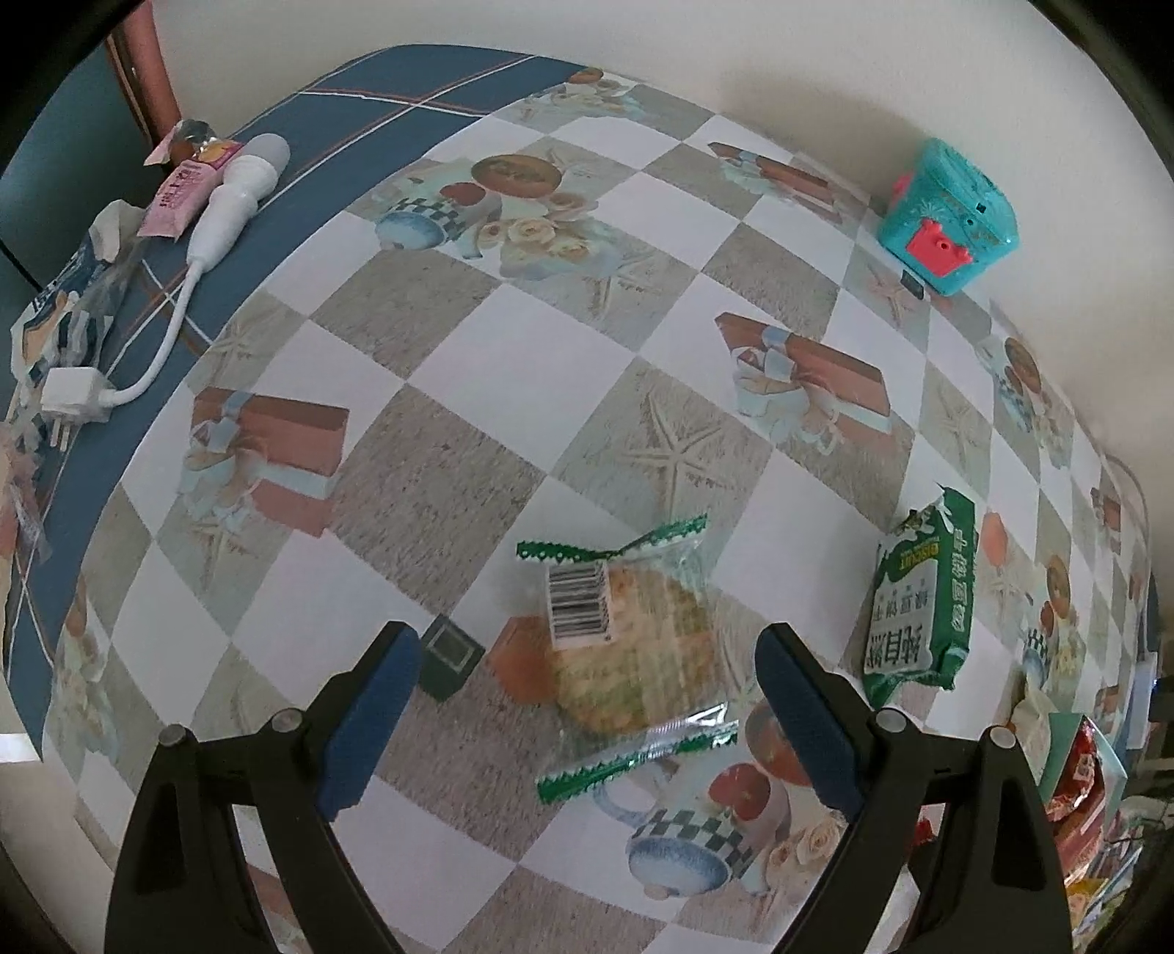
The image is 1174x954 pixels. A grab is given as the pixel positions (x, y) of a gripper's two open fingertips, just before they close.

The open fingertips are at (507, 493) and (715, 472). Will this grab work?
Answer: No

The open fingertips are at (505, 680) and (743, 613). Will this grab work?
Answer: Yes

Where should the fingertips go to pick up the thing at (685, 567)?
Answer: [[512, 674], [729, 636]]

